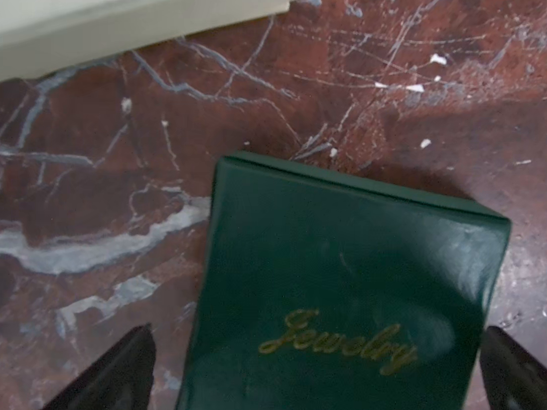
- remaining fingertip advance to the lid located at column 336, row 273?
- Still 0.6 cm.
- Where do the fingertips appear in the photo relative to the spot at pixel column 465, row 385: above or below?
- In the photo, the fingertips are above the spot at pixel column 465, row 385.
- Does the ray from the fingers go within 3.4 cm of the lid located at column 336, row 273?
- Yes
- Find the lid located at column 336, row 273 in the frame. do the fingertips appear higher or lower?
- The fingertips are lower in the frame.
